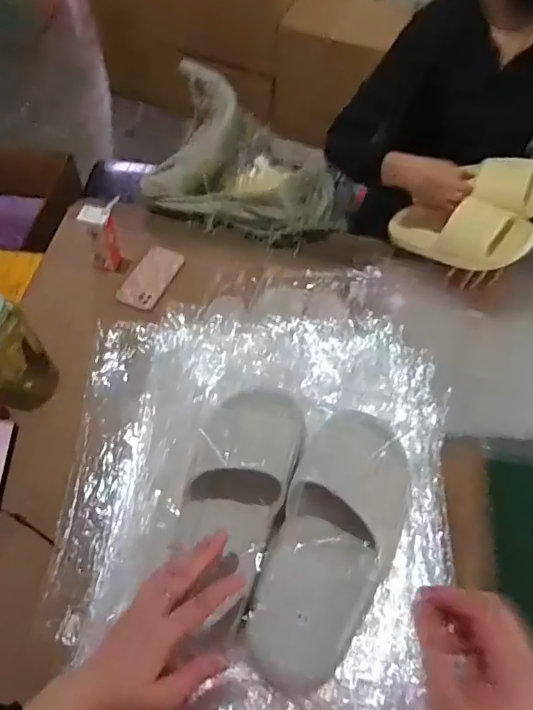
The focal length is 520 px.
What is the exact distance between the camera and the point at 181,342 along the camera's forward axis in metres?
0.640

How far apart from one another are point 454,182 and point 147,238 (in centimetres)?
63.4

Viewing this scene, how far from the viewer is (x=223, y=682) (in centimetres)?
45.5

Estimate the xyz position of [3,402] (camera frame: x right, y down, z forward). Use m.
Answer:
(-0.468, 0.085, 0.875)

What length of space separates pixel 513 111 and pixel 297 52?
150.0 cm

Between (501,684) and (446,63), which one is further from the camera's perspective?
(446,63)

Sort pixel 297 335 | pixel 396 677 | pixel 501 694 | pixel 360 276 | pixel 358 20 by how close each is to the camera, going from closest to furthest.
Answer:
pixel 501 694 → pixel 396 677 → pixel 297 335 → pixel 360 276 → pixel 358 20

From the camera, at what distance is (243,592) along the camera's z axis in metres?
0.478

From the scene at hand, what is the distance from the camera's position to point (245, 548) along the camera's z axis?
0.511 m

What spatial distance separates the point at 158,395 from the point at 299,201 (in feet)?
2.352

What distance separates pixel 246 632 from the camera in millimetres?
468

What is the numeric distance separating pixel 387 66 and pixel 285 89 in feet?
4.838

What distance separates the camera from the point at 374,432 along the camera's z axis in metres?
0.571

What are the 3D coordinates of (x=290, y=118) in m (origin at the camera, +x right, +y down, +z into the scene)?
(0.104, -1.107, 2.497)

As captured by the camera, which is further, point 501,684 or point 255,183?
point 255,183

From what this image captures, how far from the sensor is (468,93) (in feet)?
3.769

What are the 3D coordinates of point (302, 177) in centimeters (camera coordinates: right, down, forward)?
(7.8, -40.7, 122.0)

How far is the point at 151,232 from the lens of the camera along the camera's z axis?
3.804 ft

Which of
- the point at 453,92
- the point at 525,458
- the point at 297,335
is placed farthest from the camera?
the point at 453,92

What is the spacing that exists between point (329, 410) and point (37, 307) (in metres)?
0.699

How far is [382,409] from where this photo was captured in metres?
0.609

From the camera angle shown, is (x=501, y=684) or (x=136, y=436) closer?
(x=501, y=684)

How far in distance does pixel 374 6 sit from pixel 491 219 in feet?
5.841
